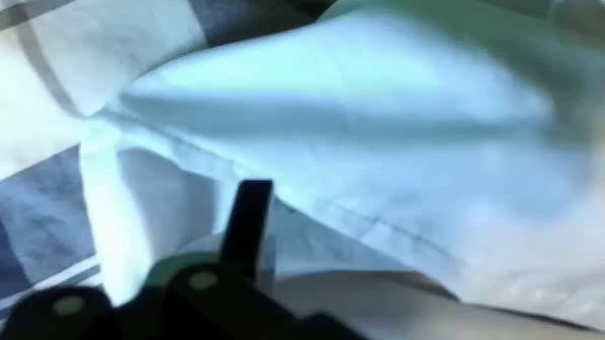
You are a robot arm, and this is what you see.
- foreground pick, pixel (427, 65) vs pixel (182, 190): Pixel (427, 65).
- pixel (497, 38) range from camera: 297 mm.
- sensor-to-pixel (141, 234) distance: 374 mm.
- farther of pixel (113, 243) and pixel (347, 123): Pixel (113, 243).
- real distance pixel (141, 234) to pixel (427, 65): 167 mm.
